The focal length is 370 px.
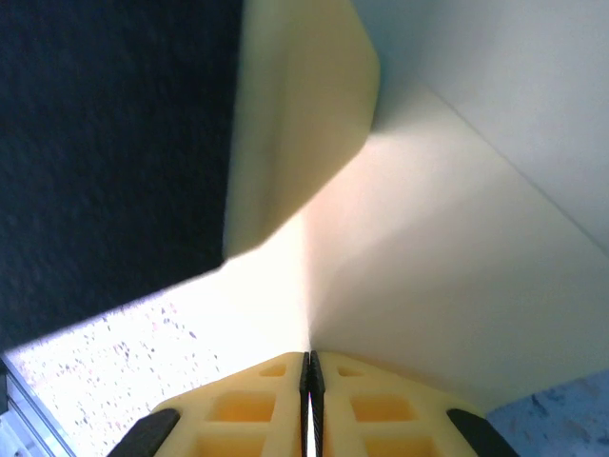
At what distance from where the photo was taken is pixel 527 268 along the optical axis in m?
0.06

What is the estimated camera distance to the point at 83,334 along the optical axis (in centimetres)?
16.2

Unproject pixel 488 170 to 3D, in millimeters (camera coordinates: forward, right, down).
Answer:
(62, 30, -10)

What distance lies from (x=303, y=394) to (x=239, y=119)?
54 millimetres

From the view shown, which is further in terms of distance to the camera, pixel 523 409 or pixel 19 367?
pixel 19 367

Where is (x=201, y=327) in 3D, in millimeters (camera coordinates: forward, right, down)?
(116, -33, 30)

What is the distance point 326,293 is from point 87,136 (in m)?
0.06

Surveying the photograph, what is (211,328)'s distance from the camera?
11.3cm

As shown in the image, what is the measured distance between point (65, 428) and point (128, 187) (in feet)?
0.80

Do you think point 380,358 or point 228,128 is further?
point 380,358

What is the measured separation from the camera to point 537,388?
0.07m

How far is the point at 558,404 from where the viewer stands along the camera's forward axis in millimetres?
66

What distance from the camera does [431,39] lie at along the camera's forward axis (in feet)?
0.20

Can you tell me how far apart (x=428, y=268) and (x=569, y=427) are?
3.7cm

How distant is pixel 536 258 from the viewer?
0.06 meters

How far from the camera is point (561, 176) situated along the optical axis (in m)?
0.06

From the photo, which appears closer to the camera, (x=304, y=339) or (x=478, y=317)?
(x=478, y=317)

